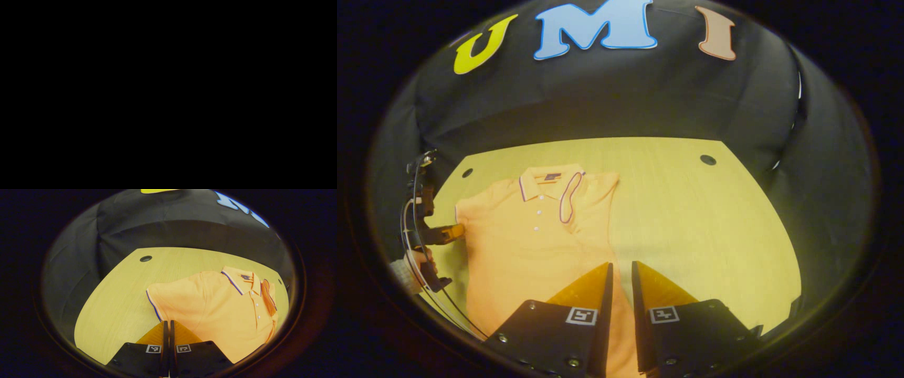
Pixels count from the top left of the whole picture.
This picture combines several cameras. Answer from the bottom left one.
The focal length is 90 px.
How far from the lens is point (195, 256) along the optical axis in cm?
35.0

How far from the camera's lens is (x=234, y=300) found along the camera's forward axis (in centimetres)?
16.9

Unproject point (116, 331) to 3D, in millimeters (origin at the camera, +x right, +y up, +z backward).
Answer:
(-122, -124, -144)

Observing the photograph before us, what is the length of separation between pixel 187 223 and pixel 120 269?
0.423m

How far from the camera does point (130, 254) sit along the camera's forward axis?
0.433 meters

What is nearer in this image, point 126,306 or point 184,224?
point 126,306

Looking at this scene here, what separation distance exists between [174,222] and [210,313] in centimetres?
48.4

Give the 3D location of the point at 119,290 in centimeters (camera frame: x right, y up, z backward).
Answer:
(-15.6, -2.1, -23.8)

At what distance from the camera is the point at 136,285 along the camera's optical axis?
0.248 metres

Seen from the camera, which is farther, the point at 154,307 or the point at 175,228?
the point at 175,228

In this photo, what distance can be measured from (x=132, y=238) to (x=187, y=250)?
37.9 cm

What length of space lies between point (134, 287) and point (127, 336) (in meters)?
0.160

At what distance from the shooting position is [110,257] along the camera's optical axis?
0.591 m

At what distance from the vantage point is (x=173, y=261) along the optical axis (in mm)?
327

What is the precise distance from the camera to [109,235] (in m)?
0.434

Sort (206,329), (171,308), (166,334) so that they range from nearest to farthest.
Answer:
(166,334) → (206,329) → (171,308)

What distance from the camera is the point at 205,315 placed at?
15.5cm
